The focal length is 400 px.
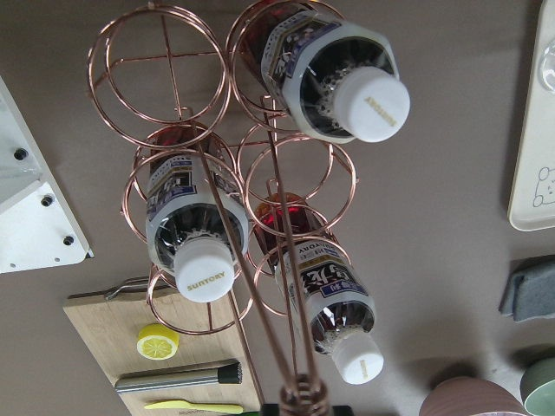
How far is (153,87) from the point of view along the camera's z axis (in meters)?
0.407

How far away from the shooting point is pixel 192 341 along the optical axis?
0.608 meters

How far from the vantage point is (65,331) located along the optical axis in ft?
1.979

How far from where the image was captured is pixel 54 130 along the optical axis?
1.403 ft

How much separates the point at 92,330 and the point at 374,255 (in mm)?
416

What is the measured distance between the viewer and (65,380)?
2.215ft

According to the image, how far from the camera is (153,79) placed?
403 millimetres

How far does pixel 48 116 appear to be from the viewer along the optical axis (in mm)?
419

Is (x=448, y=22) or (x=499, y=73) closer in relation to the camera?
(x=448, y=22)

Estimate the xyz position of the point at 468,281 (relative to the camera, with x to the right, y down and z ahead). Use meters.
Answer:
(0.280, 0.104, 0.591)

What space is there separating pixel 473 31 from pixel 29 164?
47.6 cm

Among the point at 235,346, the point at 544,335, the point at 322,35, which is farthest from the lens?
the point at 544,335

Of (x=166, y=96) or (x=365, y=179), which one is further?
(x=365, y=179)

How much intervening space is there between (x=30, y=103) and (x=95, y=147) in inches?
2.89

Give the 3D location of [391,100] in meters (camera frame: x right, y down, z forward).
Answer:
(0.061, -0.059, 0.216)

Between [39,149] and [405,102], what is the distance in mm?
395

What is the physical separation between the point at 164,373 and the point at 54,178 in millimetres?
358

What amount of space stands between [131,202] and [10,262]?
0.605ft

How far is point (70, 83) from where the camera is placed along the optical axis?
0.401 meters

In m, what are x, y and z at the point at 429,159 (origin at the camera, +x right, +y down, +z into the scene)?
(0.178, -0.059, 0.472)

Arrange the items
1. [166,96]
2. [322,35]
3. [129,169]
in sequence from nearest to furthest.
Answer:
[322,35] < [166,96] < [129,169]

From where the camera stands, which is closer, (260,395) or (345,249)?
(345,249)

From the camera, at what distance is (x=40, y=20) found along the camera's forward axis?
367 mm
